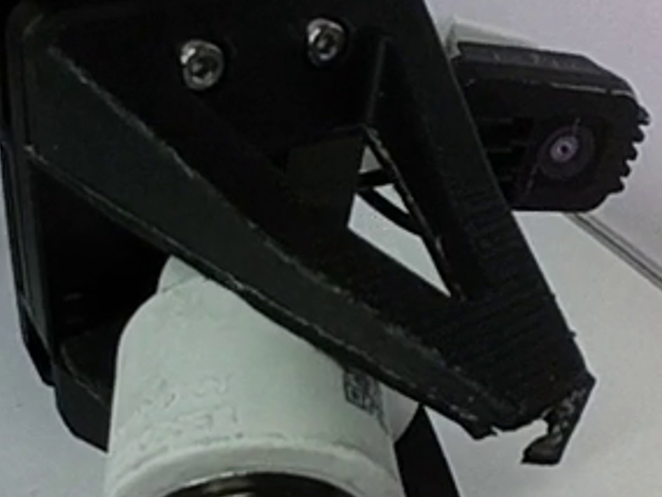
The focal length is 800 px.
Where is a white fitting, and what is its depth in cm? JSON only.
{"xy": [224, 398], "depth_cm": 9.4}
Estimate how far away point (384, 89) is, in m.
0.12
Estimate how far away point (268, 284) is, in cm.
10.1
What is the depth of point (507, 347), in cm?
10.3
